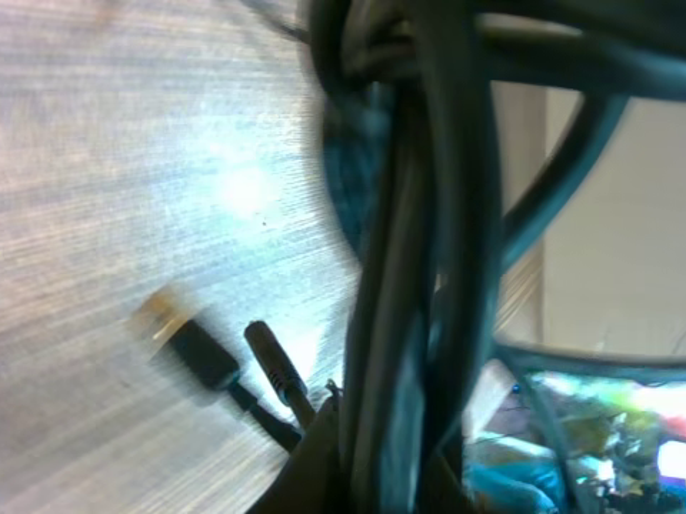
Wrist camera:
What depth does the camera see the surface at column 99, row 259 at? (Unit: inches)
About 9.6 inches.
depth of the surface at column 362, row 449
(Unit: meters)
About 0.067 meters.
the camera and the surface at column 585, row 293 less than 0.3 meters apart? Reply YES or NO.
NO.
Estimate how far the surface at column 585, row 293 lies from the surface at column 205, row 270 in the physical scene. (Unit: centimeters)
About 76.6 centimeters.
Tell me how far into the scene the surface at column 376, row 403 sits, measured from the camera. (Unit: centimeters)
About 6.8 centimeters.
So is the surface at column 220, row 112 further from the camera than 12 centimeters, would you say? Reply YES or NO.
YES.
